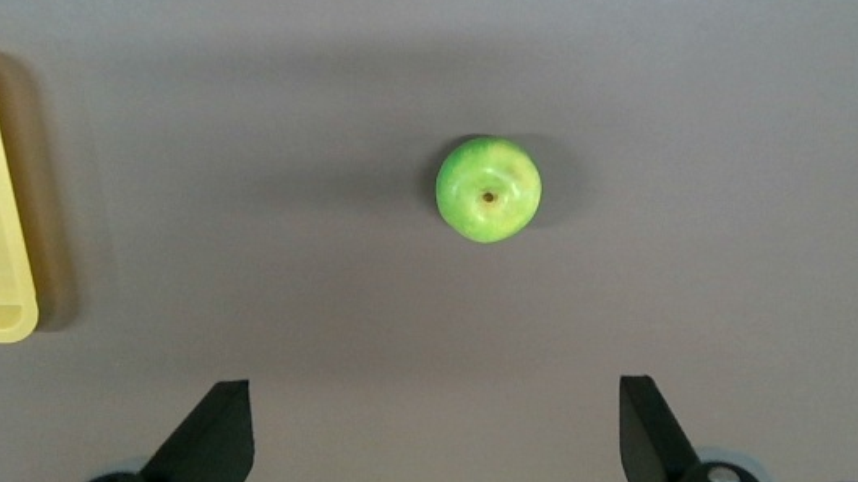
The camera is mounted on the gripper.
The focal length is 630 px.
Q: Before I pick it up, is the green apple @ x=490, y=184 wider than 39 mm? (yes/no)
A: Yes.
